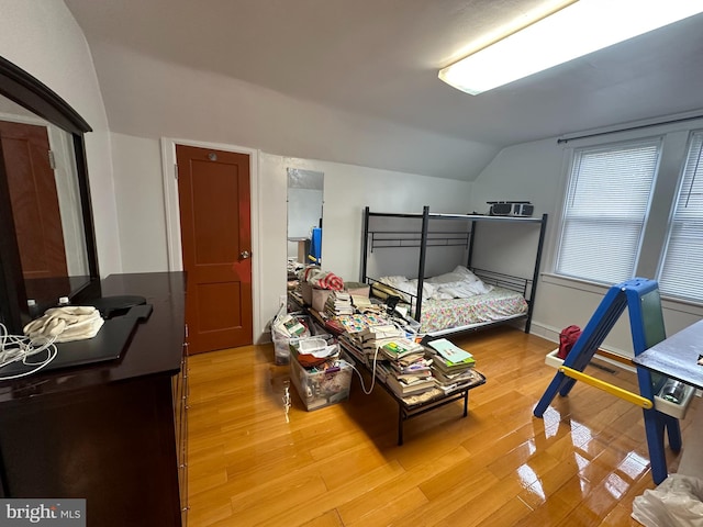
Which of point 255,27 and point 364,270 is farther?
point 364,270

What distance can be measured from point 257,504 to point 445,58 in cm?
263

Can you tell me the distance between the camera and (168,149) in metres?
2.35

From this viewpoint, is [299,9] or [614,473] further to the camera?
[614,473]

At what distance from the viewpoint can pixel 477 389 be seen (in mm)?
2354

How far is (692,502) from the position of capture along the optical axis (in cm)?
120

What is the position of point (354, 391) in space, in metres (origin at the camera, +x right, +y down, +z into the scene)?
(0.02, 1.02, 2.25)

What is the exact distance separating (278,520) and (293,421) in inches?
24.9

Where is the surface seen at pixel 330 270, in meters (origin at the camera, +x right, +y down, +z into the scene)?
(-0.25, 0.08, 3.27)

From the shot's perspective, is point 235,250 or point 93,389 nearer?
point 93,389

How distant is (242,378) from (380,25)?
2590 mm

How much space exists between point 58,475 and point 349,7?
2.02 m

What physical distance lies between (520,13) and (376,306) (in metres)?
2.16

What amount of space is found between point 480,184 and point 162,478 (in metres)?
4.38

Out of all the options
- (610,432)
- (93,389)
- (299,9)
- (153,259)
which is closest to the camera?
(93,389)

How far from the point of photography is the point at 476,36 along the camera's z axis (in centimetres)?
149

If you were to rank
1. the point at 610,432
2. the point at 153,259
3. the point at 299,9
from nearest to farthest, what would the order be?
1. the point at 299,9
2. the point at 610,432
3. the point at 153,259

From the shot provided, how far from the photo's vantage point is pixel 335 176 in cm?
311

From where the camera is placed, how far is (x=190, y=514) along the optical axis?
1292mm

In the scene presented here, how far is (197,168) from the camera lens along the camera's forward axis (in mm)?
2482

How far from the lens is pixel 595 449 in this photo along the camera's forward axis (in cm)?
176

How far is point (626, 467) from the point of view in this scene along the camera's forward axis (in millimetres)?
1640

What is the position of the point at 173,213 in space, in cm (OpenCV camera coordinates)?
(-155, -43, 244)
